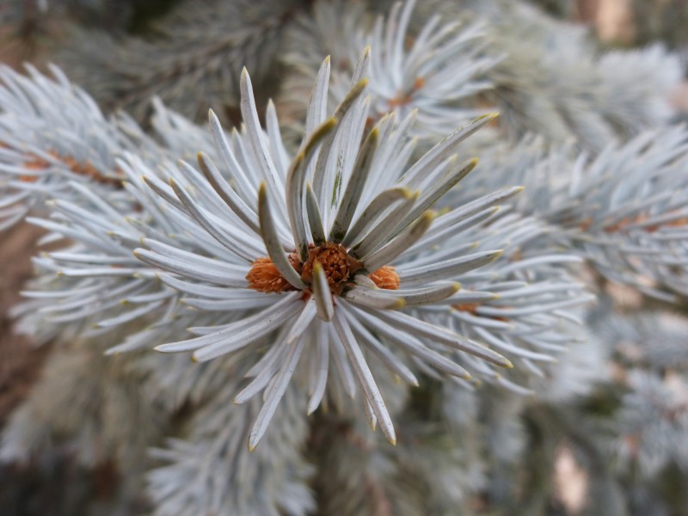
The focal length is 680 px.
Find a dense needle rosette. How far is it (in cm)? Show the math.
Location: (325, 248)
Edge pixels: (150, 183), (507, 286)
Span in pixels = √((507 - 150)² + (286 - 183)²) = 372 px
True span ≈ 4.1 cm
Distance = focal length × true span / span in pixels = 680 × 4.1 / 372 = 7.5 cm
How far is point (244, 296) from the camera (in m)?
0.08
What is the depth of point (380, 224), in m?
0.07
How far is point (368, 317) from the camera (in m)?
0.07
